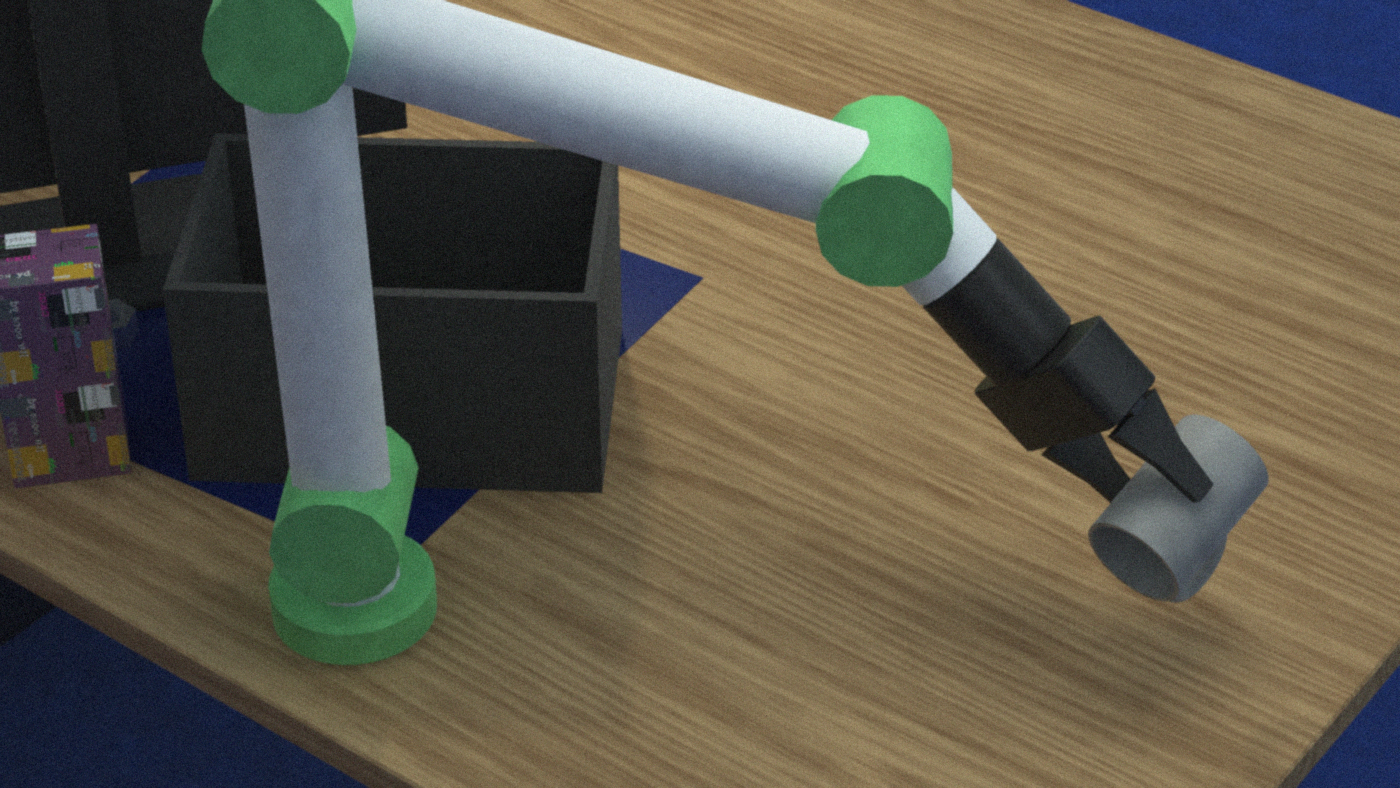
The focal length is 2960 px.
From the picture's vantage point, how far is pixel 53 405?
2103mm

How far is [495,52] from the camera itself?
175.8 centimetres

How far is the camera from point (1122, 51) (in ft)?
8.602

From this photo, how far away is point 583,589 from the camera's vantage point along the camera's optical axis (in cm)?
205.2

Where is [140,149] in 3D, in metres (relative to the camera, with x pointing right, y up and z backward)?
(-0.438, 0.191, -2.320)

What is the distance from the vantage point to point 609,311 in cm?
215.4

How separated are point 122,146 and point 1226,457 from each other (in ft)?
2.951

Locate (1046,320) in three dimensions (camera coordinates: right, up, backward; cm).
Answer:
(22.0, 4.7, -188.1)

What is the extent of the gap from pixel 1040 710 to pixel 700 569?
26.6 centimetres

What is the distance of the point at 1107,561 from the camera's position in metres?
1.941

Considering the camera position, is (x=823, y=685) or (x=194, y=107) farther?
(x=194, y=107)

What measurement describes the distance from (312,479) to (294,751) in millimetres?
1222

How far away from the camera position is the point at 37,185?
2.313m

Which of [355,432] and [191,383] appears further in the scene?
[191,383]

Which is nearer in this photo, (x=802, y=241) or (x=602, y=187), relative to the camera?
(x=602, y=187)

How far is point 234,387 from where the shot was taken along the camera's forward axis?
2093 mm

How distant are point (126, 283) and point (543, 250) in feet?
1.127
